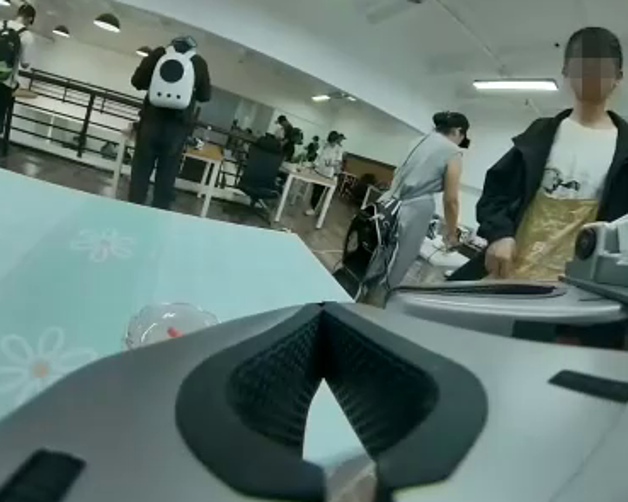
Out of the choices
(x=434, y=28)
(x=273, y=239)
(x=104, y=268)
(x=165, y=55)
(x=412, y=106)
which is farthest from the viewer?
(x=412, y=106)

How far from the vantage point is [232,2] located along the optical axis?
2.099 metres

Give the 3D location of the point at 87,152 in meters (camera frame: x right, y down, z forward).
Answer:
(-2.990, -1.108, 2.542)

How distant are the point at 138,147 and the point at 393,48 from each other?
3.979m

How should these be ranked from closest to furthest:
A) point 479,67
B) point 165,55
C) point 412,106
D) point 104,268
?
point 104,268 → point 165,55 → point 479,67 → point 412,106

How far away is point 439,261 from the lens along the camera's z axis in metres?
1.395

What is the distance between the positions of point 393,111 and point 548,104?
266.4cm

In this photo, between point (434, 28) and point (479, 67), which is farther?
point (479, 67)

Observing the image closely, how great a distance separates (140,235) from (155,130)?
5.046 feet

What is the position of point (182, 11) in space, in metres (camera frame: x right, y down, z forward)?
(-1.593, -2.704, 1.956)

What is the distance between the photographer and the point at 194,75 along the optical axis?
5.151ft

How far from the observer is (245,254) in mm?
765

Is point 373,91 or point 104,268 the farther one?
point 373,91

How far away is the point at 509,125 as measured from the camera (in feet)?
11.407

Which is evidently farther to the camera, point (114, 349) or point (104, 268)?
point (104, 268)

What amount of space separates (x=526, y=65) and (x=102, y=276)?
468.0 centimetres

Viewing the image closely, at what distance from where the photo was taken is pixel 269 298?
2.013 ft

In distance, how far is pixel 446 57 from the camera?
3133 millimetres

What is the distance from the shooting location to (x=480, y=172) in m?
4.011

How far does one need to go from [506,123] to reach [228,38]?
470.4 centimetres

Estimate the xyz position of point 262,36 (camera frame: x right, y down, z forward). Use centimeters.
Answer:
(-66.8, -266.6, 247.5)

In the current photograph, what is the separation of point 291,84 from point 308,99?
0.496 m

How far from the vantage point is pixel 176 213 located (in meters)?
0.808
